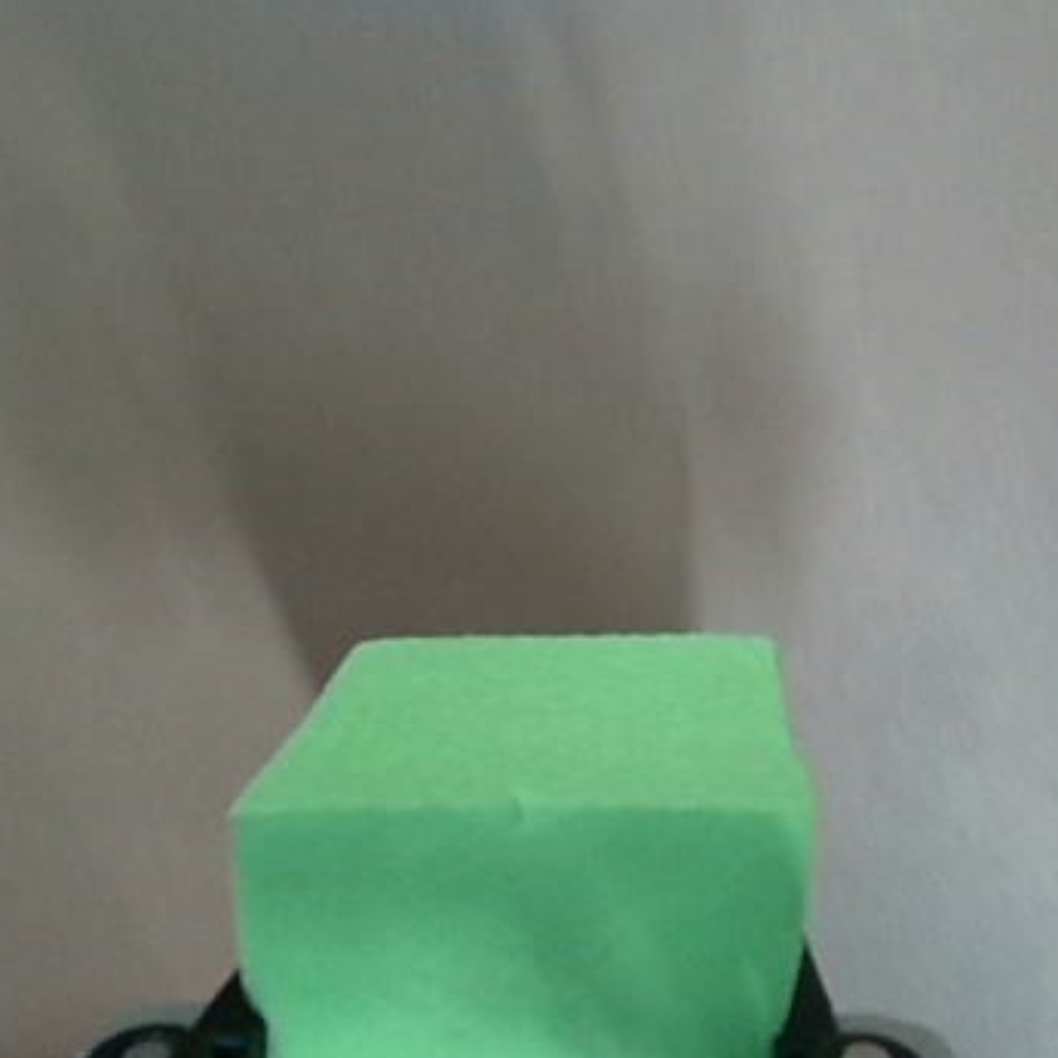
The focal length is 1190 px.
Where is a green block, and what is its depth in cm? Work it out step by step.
Position in the image: (522, 851)
Opposite edges: (240, 949), (798, 949)
Span in pixels = 798 − 240 = 558 px
Real span ≈ 5.7 cm
Depth = focal length × real span ÷ span in pixels = 1190 × 5.7 ÷ 558 = 12.2 cm
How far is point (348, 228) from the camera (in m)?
0.194
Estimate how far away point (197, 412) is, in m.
0.204
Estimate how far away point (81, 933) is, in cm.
23.4
